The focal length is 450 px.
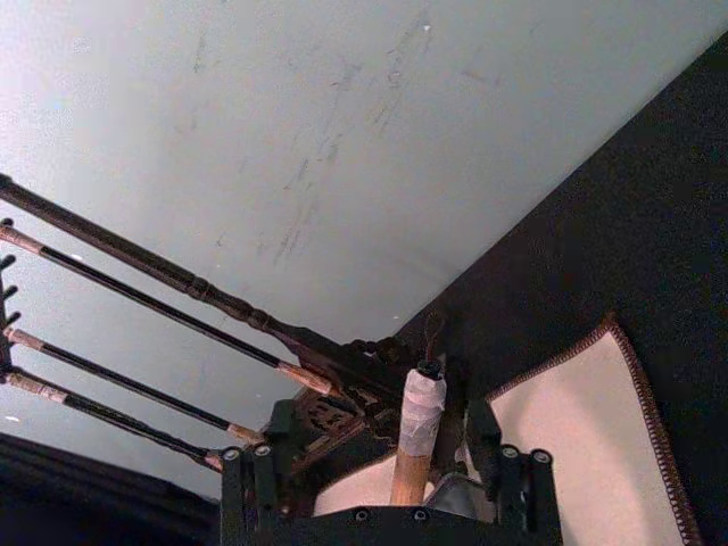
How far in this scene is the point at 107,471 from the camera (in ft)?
3.250

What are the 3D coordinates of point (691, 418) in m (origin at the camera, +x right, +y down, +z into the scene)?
(0.137, 0.060, 0.184)

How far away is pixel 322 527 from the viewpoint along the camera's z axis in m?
0.099

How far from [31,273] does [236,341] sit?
0.439 meters

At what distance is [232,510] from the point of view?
0.397 ft

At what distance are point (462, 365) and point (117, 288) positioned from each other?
0.827 ft

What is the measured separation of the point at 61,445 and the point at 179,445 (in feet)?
2.460

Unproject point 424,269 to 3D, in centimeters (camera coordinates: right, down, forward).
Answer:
(6.4, -0.5, 45.3)

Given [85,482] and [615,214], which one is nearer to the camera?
[615,214]

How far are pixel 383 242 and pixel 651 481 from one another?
0.968 ft

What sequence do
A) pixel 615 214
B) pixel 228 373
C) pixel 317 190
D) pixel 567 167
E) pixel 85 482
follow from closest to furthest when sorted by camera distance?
pixel 615 214
pixel 567 167
pixel 317 190
pixel 228 373
pixel 85 482

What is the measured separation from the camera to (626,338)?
22.5 centimetres

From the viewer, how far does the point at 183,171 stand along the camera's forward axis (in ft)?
1.358

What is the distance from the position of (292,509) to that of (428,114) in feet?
1.343

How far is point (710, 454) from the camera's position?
172 mm

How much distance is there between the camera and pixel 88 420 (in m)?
0.854

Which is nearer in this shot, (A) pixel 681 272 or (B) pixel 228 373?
(A) pixel 681 272

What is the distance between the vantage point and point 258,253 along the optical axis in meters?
0.473

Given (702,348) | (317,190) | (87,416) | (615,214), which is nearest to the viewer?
(702,348)

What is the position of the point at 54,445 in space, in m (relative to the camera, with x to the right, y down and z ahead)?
(-0.671, 0.375, 0.968)

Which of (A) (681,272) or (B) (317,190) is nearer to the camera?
(A) (681,272)

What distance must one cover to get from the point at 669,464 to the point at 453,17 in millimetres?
280

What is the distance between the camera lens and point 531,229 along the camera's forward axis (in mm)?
361
